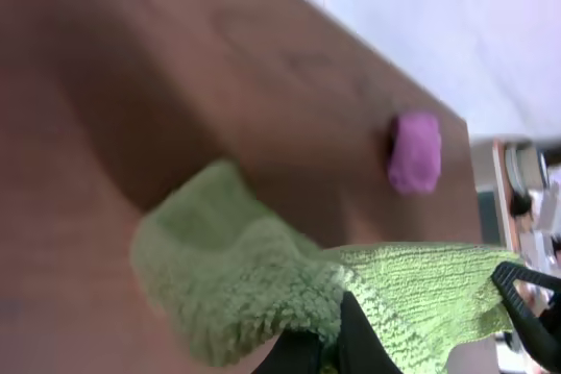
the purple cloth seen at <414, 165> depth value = 54.4 cm.
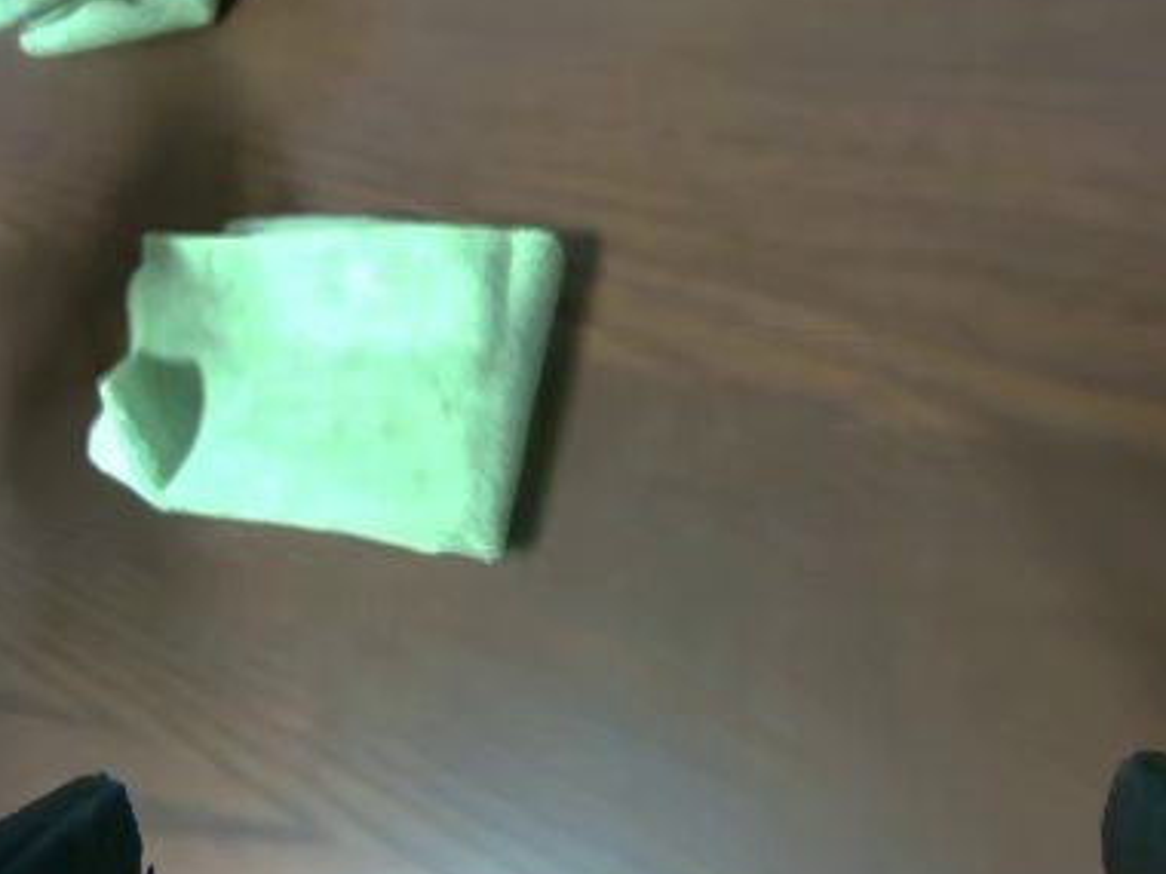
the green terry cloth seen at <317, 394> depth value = 34.5 cm.
